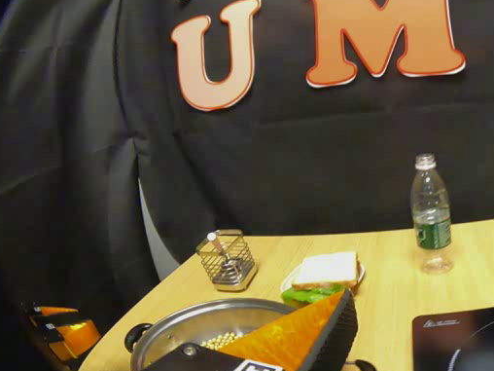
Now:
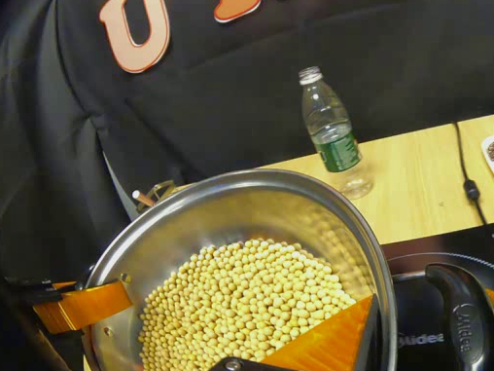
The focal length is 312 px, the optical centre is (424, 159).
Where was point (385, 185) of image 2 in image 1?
[465, 264]
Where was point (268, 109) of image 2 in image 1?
[340, 183]
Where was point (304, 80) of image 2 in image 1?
[420, 165]
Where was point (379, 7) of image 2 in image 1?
[464, 105]
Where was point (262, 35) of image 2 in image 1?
[349, 109]
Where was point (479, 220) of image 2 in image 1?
out of view
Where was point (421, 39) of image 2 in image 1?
out of view
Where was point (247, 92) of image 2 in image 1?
[321, 161]
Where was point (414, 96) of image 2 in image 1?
[479, 189]
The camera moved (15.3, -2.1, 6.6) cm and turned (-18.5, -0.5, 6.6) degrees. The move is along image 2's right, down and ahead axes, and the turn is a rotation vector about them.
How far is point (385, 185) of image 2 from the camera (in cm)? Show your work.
Same point in image 1: (465, 264)
Lens distortion: too large to triangulate
Depth by eye ≈ 49.6 cm
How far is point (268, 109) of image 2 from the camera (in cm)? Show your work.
Same point in image 1: (340, 183)
Lens distortion: too large to triangulate
Depth by eye ≈ 62.6 cm
